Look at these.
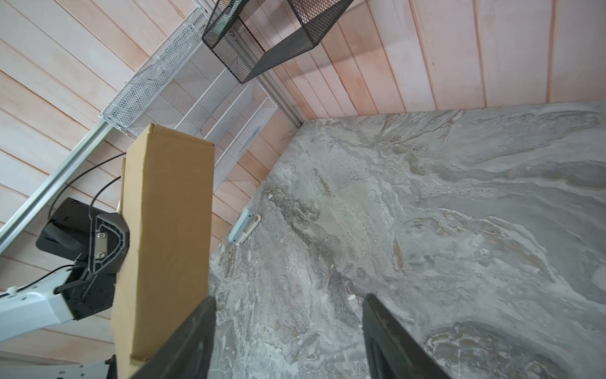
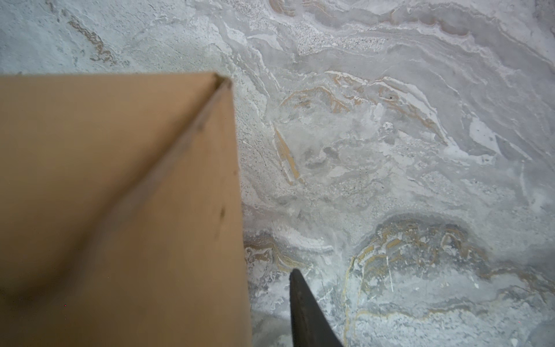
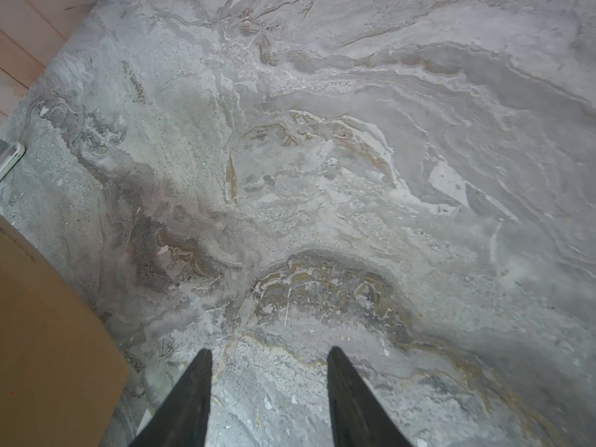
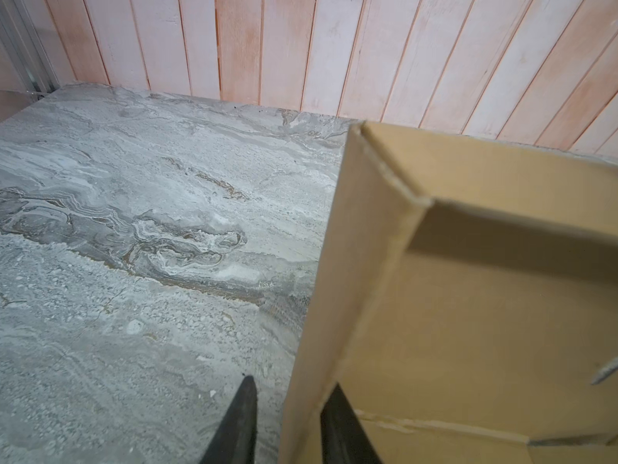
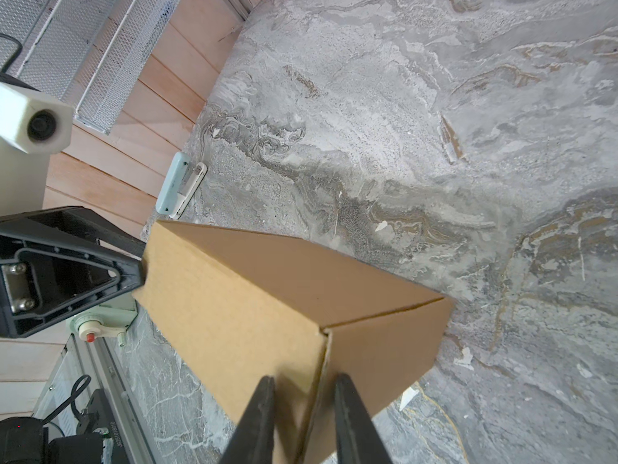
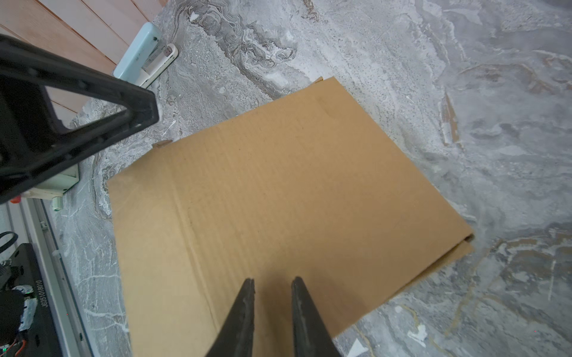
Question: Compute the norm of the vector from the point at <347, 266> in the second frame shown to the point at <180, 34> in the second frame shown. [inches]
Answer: 10.5 inches

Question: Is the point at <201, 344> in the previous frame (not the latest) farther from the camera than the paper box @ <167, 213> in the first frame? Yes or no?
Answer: no

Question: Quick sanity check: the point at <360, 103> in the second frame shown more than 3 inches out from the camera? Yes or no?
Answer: yes

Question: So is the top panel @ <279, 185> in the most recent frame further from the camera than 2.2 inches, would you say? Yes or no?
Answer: yes

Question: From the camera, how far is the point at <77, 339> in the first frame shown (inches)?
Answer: 25.4 inches

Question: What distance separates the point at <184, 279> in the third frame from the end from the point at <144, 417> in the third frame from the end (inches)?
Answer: 3.4 inches

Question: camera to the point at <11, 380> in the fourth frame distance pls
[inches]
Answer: 5.3 inches

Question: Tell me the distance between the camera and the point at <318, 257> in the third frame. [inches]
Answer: 8.1 inches

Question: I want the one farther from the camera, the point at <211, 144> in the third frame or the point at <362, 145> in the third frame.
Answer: the point at <211, 144> in the third frame

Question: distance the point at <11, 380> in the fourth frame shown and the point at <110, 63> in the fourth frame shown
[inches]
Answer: 17.3 inches

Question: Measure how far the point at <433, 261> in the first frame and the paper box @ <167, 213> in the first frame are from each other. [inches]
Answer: 12.8 inches

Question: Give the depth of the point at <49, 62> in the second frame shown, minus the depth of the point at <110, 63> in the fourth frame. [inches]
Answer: -7.5 inches

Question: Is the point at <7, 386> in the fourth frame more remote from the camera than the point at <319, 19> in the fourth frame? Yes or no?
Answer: no

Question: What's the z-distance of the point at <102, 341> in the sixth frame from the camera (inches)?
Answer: 9.3 inches

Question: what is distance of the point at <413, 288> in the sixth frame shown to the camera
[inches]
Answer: 6.3 inches

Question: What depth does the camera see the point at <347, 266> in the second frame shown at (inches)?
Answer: 6.5 inches

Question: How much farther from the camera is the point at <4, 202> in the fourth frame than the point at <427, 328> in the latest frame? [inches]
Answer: 2.5 inches

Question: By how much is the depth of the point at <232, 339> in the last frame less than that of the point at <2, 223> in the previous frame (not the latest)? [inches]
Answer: 3.6 inches

